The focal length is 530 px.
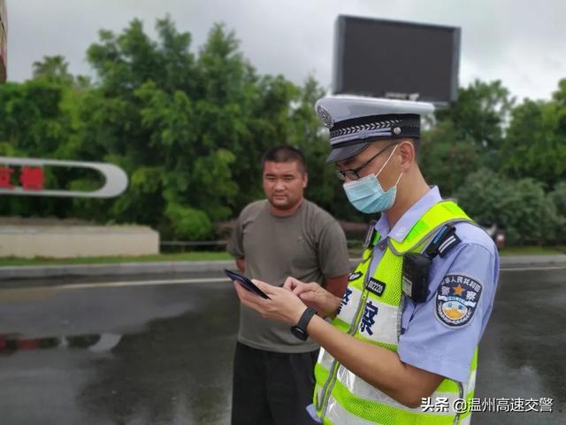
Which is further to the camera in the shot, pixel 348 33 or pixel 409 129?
pixel 348 33

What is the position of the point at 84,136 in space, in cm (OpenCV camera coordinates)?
(-534, -203, 1433)

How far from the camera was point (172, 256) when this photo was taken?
36.0ft

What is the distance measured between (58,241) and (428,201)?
34.0 ft

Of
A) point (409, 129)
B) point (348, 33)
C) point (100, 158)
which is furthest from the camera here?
point (100, 158)

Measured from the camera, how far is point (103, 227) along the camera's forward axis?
40.3 feet

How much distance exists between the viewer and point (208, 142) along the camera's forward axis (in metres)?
13.5

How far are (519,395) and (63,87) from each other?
15.0m

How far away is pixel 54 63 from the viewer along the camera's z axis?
72.9 feet

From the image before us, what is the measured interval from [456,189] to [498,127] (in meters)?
11.5

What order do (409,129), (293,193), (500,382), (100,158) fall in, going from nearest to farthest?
(409,129)
(293,193)
(500,382)
(100,158)

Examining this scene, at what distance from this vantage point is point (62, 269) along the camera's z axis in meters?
9.31

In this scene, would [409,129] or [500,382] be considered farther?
[500,382]

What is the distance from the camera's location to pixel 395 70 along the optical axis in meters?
12.9

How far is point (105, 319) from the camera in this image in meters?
6.45

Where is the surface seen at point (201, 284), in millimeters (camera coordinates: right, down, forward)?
(-1330, 1172, 8664)

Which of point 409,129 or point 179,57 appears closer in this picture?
point 409,129

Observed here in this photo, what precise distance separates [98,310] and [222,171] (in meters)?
7.25

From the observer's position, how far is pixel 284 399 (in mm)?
2510

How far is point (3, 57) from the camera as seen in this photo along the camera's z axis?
2.34 meters

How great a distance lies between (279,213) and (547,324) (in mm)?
5216

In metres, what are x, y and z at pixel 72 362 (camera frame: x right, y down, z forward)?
(-1.96, 1.40, 4.98)

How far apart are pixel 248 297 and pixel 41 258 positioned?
9.98m
